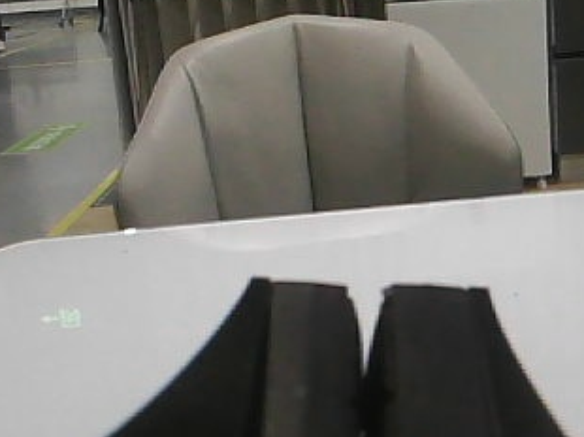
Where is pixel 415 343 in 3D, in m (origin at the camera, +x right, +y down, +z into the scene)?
(0.013, 0.013, 0.100)

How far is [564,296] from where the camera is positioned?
0.673 meters

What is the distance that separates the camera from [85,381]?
63.3 centimetres

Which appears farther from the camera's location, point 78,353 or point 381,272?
point 381,272

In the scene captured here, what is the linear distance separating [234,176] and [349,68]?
0.662 ft

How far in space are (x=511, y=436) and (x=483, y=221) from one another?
78.5 cm

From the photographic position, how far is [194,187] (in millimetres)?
1123

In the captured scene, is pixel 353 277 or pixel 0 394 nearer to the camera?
pixel 0 394

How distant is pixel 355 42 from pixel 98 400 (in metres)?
0.703

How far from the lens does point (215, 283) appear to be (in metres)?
0.776

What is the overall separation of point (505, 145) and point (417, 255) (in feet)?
1.141

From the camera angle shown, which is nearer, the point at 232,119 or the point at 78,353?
the point at 78,353

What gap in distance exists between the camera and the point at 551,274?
2.344 feet

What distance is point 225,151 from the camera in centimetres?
115.4

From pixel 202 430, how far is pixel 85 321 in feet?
2.183

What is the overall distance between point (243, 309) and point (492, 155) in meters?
1.009

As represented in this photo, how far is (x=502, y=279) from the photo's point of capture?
0.717 metres

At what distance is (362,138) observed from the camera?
46.14 inches

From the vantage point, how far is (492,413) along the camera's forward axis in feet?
0.291

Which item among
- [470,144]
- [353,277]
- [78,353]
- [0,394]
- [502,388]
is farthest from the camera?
[470,144]

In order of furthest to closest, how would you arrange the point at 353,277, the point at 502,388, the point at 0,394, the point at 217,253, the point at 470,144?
the point at 470,144 → the point at 217,253 → the point at 353,277 → the point at 0,394 → the point at 502,388

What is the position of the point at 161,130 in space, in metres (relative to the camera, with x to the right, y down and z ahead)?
(-0.155, -0.104, 1.107)

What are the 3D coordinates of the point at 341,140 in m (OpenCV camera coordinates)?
(0.064, -0.100, 1.181)
